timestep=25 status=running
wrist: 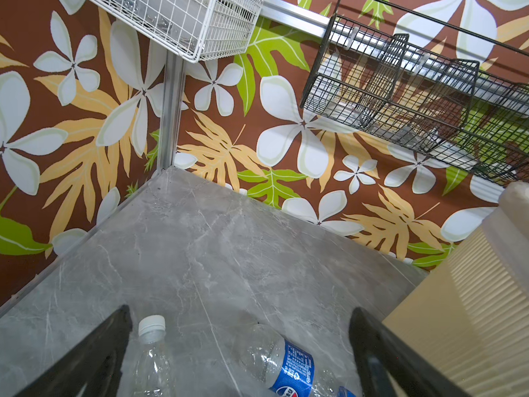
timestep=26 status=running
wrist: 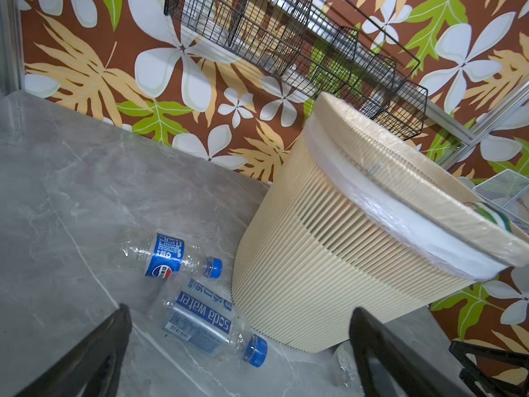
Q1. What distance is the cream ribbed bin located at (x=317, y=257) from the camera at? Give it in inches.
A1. 9.5

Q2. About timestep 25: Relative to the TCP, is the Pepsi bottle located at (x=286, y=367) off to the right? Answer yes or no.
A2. Yes

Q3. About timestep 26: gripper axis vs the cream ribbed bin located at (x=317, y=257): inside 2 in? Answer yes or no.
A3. No

